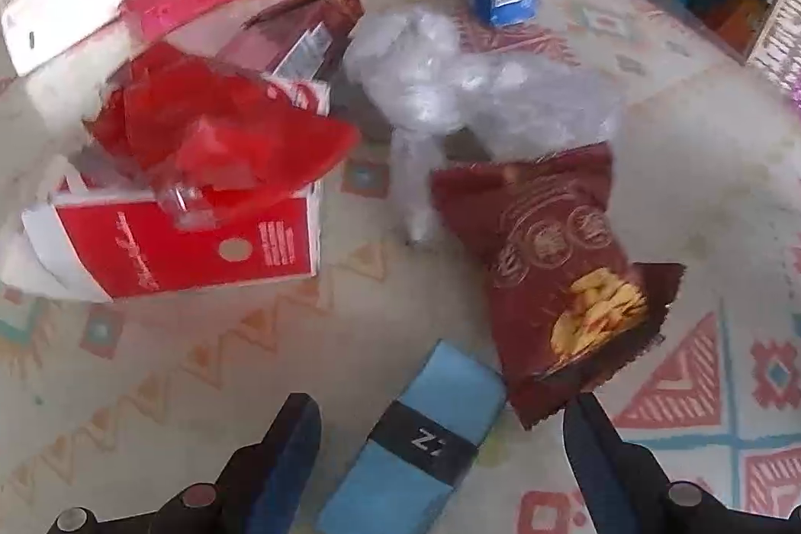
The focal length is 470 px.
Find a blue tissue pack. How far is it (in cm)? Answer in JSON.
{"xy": [418, 451], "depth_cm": 11.2}
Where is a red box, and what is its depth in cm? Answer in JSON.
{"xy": [160, 8], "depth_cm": 21.1}
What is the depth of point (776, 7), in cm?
47.8
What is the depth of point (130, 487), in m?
0.108
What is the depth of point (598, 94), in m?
0.166
